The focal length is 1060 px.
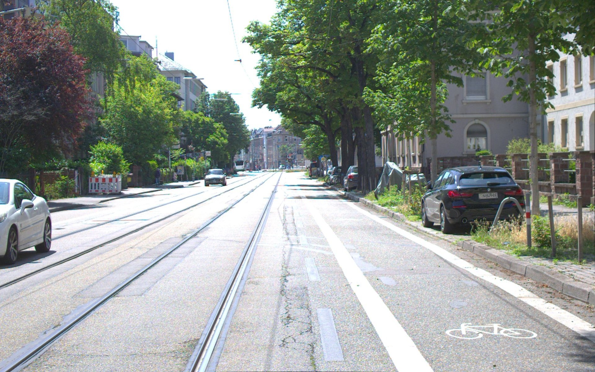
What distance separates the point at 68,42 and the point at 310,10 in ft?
50.6

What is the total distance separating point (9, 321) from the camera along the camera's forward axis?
10.0 m

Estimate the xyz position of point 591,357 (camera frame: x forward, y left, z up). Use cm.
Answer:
(806, -224, -132)

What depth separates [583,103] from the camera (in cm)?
5223

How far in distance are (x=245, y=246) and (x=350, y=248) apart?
75.7 inches

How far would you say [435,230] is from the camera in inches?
920

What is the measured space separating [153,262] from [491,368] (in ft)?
29.5

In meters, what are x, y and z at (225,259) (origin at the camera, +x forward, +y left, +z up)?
(16.18, 1.06, -1.17)

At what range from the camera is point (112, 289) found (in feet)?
41.6

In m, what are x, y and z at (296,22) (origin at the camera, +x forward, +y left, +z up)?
(55.36, -0.03, 8.28)

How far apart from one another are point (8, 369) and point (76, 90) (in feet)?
135

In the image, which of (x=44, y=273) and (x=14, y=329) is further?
(x=44, y=273)

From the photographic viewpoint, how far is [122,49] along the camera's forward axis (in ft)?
210

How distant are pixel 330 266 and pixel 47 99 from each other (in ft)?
111

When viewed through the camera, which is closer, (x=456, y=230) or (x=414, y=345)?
(x=414, y=345)

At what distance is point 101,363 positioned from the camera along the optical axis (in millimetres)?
7908

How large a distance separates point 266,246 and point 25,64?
30059 millimetres

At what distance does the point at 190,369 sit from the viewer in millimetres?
7681

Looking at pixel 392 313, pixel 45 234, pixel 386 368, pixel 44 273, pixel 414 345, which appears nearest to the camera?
pixel 386 368

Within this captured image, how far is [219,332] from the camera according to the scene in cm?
934

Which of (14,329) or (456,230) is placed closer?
(14,329)

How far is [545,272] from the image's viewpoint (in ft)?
44.5

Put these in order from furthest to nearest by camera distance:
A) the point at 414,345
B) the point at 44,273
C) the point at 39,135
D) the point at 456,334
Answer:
the point at 39,135 → the point at 44,273 → the point at 456,334 → the point at 414,345
